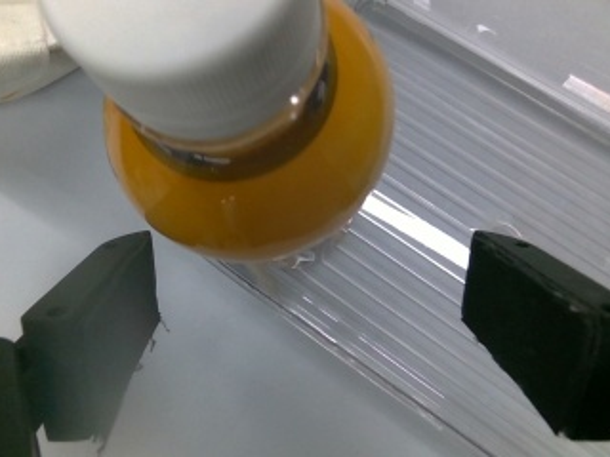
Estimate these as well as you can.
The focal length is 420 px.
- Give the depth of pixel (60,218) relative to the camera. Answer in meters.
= 0.21
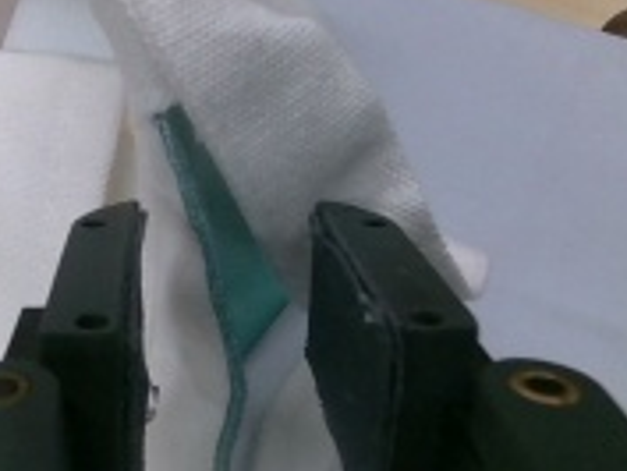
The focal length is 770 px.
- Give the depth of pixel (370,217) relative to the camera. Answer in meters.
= 0.10
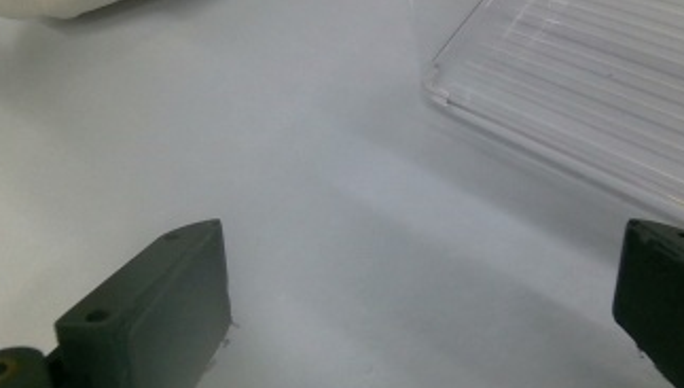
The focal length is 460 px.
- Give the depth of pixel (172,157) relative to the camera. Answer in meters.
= 0.19
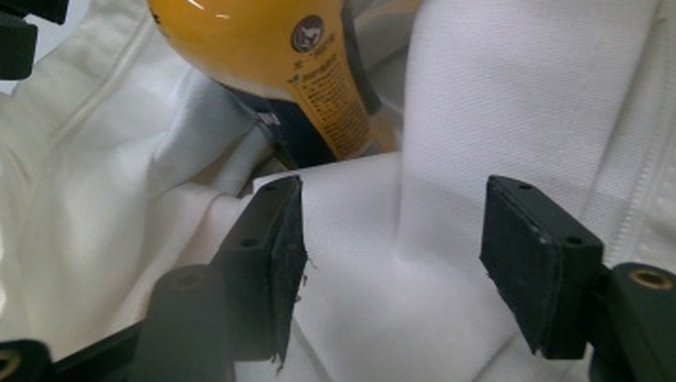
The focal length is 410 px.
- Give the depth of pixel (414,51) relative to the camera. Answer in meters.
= 0.14
